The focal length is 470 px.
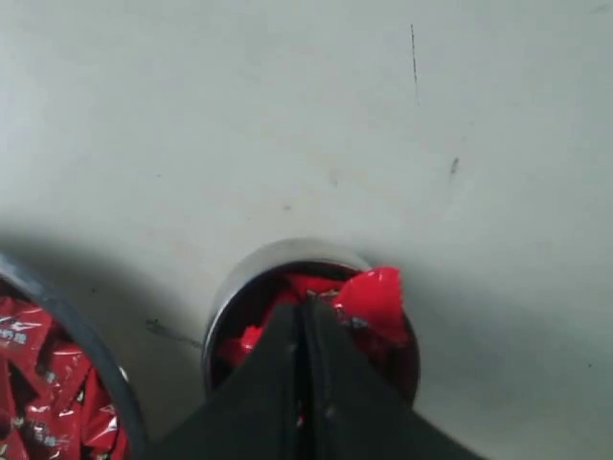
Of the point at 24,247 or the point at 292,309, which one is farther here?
the point at 24,247

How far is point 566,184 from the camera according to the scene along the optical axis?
23.1cm

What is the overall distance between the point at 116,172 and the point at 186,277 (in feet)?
0.187

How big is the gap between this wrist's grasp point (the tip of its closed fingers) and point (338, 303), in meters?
0.024

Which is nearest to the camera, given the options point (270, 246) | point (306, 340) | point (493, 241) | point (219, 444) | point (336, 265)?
point (219, 444)

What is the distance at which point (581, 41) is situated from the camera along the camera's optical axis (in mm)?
232

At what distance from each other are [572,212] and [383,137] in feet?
0.324

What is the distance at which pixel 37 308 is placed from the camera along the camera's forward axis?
192mm

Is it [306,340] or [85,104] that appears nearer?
[306,340]

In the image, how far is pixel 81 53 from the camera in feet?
0.704

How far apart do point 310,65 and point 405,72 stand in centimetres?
4.5

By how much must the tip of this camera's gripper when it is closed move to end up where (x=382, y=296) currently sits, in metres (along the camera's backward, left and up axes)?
(-0.015, -0.023, 0.007)

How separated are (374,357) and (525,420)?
0.442 ft

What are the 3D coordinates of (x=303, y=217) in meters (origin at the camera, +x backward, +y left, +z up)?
(-0.221, 0.001, -0.003)

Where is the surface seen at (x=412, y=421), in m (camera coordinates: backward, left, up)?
(-0.069, -0.016, -0.031)

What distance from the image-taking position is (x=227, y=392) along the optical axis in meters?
0.076

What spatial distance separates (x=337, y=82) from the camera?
223 mm

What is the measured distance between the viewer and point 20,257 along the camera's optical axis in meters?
0.212

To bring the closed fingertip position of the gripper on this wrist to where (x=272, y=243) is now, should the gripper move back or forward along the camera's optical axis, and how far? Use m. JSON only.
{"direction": "forward", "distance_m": 0.096}

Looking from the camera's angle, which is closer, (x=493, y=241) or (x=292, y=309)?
(x=292, y=309)

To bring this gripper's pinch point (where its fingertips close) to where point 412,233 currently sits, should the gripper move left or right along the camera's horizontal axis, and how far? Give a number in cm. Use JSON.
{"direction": "right", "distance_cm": 5.2}

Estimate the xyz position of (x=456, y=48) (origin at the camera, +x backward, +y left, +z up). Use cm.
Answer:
(-22.7, -7.3, 7.7)

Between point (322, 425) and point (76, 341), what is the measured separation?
0.464 feet

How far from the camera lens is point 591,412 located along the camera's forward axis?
0.231 metres

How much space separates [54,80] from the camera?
0.213 meters

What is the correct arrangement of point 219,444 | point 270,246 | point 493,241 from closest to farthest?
1. point 219,444
2. point 270,246
3. point 493,241

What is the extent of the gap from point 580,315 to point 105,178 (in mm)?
233
